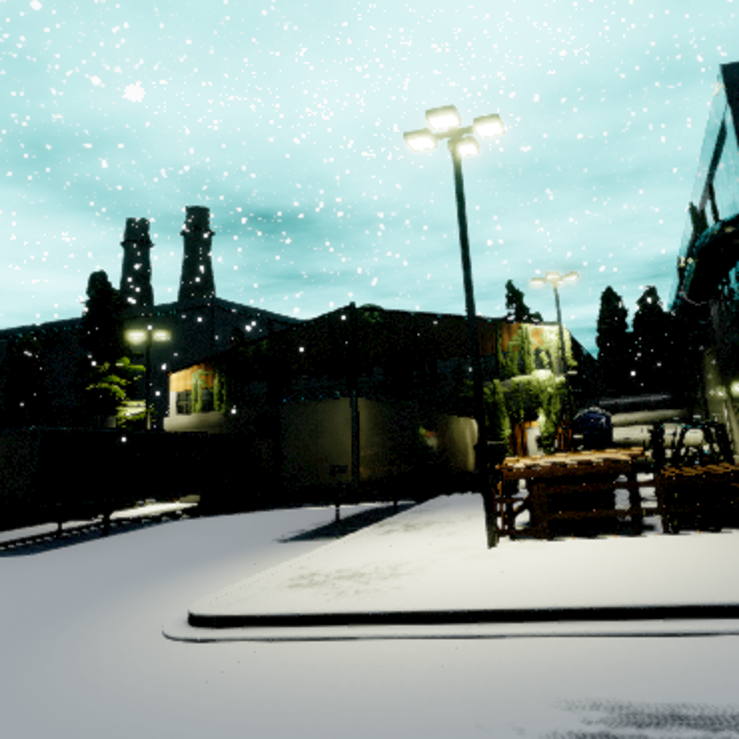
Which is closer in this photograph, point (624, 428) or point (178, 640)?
point (178, 640)

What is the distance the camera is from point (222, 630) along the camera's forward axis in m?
11.4

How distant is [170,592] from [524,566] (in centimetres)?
777

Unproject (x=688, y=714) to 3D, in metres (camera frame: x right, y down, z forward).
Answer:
(3.10, 3.27, 6.24)

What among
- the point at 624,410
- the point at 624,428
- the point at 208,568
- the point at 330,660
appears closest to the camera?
the point at 330,660

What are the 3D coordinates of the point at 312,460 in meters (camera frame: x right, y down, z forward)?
(-1.51, 2.62, 20.52)

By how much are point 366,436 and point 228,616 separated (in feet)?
31.7

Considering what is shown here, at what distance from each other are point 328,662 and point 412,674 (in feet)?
4.51

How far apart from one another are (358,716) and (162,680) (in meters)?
3.36

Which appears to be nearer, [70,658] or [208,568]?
[70,658]

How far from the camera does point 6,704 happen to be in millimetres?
9576

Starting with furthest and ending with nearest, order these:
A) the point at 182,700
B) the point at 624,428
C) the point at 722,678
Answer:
1. the point at 624,428
2. the point at 182,700
3. the point at 722,678

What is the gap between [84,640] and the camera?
40.2 feet

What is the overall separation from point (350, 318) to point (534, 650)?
1168 inches

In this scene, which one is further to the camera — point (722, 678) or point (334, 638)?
point (334, 638)

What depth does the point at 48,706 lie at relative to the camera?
926 centimetres

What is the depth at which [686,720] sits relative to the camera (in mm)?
6124

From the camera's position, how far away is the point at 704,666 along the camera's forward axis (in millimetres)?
7236

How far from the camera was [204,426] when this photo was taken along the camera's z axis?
40.7m

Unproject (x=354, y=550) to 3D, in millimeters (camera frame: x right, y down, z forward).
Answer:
(-169, 4151, 16113)

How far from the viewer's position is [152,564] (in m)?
19.5

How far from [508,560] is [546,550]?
102 centimetres

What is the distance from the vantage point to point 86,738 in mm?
8056
